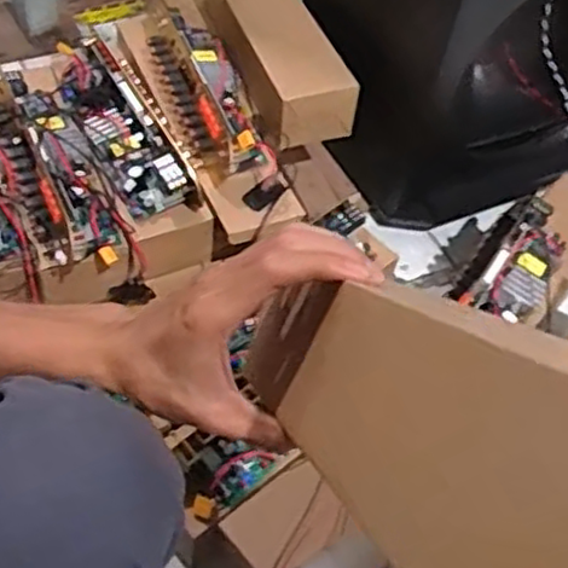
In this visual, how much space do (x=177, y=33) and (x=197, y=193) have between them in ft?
0.780

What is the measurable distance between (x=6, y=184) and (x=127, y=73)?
0.193 metres

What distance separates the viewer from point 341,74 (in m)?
0.874

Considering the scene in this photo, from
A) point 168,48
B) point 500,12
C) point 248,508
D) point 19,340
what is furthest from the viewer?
point 168,48

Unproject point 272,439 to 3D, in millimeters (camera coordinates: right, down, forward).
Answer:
(-6, 75, 391)

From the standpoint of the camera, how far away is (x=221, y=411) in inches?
15.47

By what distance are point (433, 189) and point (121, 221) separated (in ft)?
1.382

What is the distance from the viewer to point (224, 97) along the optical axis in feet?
2.915

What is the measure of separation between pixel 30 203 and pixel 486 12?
0.502m

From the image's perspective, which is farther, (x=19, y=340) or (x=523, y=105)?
(x=523, y=105)

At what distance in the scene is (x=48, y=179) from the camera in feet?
2.463

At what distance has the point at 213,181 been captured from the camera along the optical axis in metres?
0.836

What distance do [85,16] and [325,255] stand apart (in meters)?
0.993

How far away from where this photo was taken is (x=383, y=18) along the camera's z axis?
0.874 m

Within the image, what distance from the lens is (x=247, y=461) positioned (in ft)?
2.363

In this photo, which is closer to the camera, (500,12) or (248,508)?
(248,508)

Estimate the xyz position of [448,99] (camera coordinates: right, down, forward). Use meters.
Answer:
(0.183, -0.207, 0.891)

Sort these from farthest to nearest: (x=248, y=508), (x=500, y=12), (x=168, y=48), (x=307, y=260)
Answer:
1. (x=168, y=48)
2. (x=500, y=12)
3. (x=248, y=508)
4. (x=307, y=260)

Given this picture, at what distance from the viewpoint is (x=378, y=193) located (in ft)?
3.207

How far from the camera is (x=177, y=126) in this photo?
0.870 m

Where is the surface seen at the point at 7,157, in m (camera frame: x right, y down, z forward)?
(-0.285, -0.130, 0.788)

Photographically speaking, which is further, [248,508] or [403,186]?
[403,186]

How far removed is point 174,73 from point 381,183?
0.281m
